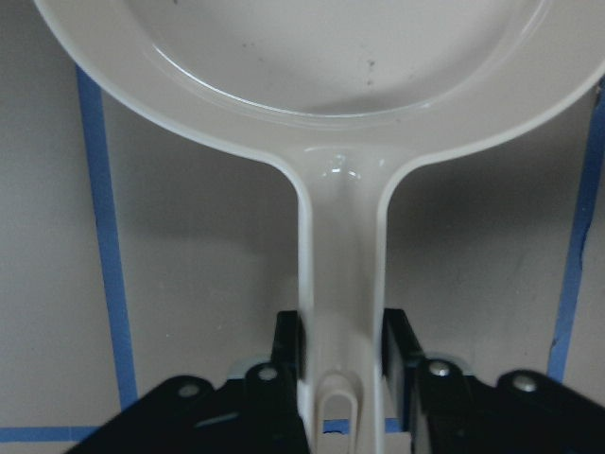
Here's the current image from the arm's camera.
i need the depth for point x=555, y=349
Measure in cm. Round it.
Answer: I'd say 25 cm.
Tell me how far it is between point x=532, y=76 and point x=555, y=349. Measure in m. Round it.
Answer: Approximately 0.16 m.
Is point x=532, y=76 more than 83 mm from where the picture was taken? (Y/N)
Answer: Y
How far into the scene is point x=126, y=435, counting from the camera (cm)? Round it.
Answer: Roughly 9 cm from the viewpoint.
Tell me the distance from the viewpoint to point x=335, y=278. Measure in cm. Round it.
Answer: 17 cm or so.
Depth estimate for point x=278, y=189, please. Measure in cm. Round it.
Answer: 22 cm.
